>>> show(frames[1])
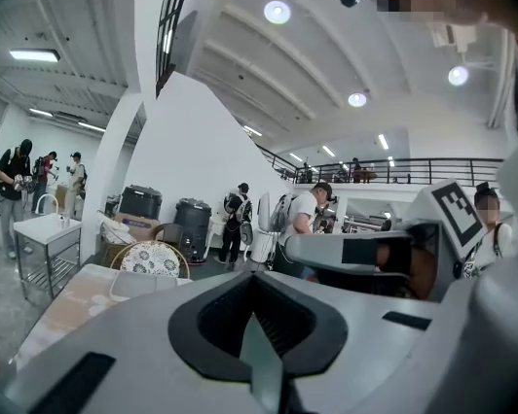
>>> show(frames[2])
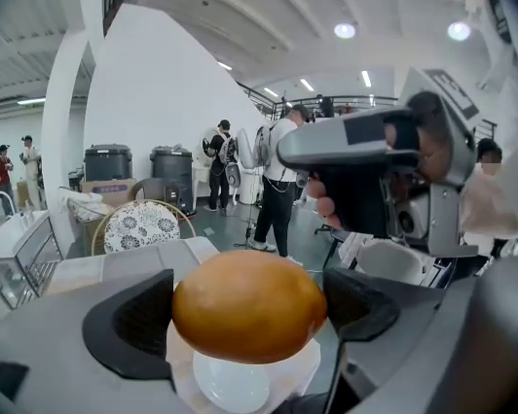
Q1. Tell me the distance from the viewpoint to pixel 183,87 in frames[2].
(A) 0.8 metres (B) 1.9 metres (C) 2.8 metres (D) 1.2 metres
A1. B

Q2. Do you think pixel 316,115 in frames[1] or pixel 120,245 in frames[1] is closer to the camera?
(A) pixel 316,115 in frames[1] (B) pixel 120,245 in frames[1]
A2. B

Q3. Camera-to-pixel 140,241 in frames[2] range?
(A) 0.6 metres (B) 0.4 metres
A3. A

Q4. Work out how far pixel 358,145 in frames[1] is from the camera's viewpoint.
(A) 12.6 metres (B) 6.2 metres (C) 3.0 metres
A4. B

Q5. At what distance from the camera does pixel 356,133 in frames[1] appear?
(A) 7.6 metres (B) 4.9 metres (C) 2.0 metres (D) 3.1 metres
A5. B

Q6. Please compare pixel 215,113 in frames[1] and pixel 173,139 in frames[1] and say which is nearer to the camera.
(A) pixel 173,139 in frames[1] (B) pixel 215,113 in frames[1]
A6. A

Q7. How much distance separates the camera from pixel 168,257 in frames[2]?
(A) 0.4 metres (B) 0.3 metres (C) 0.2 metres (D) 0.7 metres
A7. A

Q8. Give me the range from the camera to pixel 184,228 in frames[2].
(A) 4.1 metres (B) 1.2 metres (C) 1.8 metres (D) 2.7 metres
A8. C

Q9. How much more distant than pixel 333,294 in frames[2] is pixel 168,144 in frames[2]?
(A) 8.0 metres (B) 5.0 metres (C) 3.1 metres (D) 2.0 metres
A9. D

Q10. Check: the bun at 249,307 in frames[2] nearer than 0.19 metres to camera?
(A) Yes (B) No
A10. A

